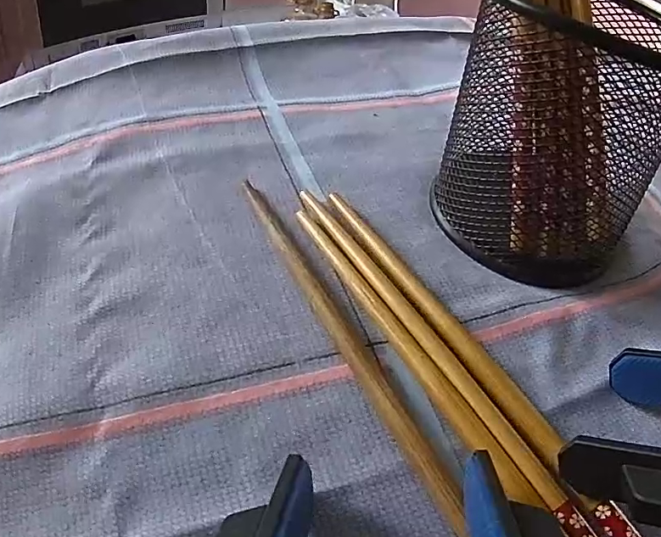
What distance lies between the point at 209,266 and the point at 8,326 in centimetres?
7.3

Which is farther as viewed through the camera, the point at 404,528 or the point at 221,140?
the point at 221,140

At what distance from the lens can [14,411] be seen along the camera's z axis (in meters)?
0.129

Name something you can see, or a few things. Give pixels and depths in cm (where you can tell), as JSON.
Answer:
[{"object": "checked cloth", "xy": [44, 296], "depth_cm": 16.1}, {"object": "black mesh holder", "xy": [570, 126]}]

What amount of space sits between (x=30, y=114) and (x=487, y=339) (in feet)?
0.828

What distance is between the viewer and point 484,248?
0.598ft

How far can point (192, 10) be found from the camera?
206.5cm

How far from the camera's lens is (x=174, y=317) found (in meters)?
0.158

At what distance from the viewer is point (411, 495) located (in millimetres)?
123

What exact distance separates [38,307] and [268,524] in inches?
4.61

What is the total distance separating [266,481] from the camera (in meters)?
0.124

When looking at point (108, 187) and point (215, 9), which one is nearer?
point (108, 187)

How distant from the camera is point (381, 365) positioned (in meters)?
0.151

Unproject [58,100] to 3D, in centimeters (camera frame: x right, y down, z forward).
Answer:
(-14.9, -9.5, 24.8)

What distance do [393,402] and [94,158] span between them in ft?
0.553

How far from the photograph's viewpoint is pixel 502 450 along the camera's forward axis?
12.8 cm

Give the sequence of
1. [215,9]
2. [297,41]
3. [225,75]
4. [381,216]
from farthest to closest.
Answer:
1. [215,9]
2. [297,41]
3. [225,75]
4. [381,216]

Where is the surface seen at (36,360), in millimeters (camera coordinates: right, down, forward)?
(-92, 25, 142)
